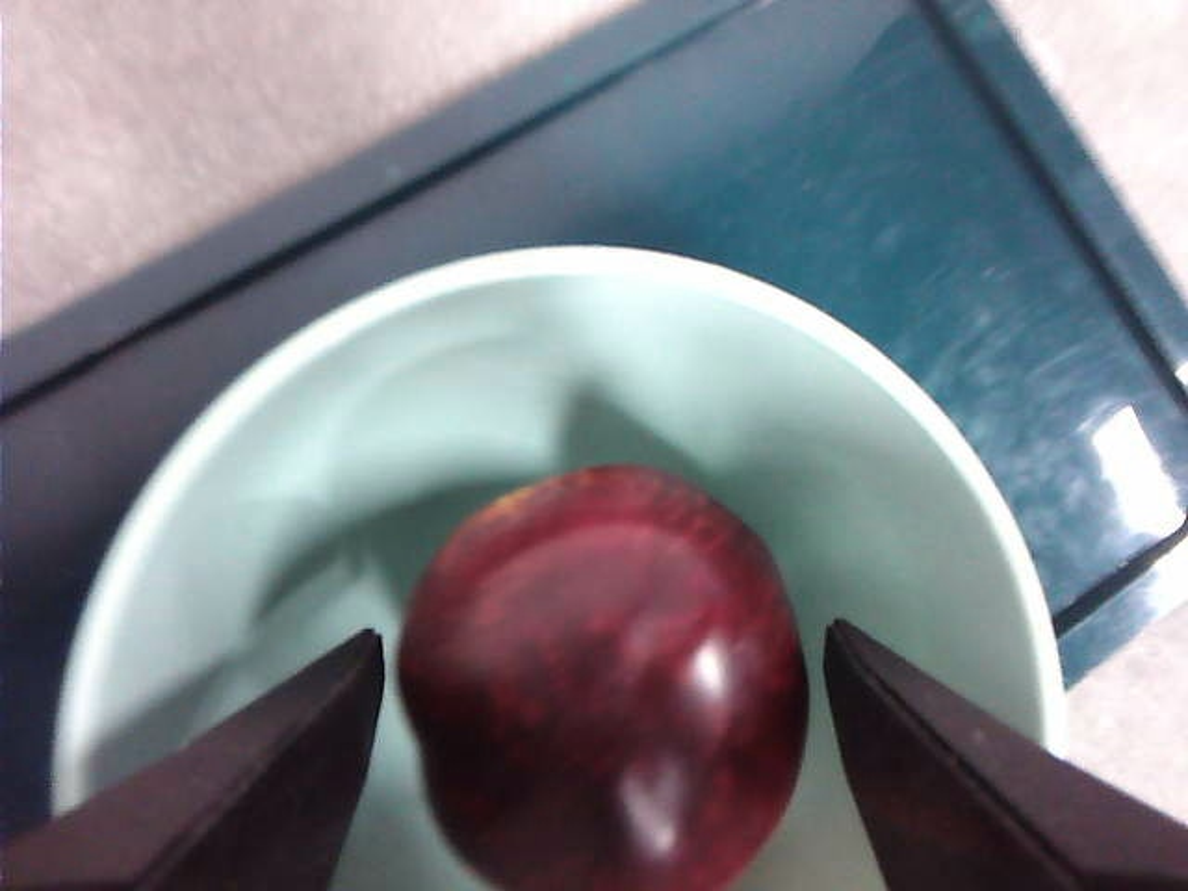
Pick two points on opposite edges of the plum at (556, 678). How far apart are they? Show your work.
Real span ~ 5.2 cm
Edges: (400, 678), (806, 678)
Span in pixels = 806 - 400 = 406 px
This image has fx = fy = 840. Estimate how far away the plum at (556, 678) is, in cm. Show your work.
Depth = focal length * real span / span in pixels = 840 * 5.2 / 406 = 10.8 cm
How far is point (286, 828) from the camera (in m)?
0.093
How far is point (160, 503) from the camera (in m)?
0.099
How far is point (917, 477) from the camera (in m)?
0.119
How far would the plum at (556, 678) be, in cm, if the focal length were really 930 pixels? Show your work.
Depth = focal length * real span / span in pixels = 930 * 5.2 / 406 = 11.9 cm
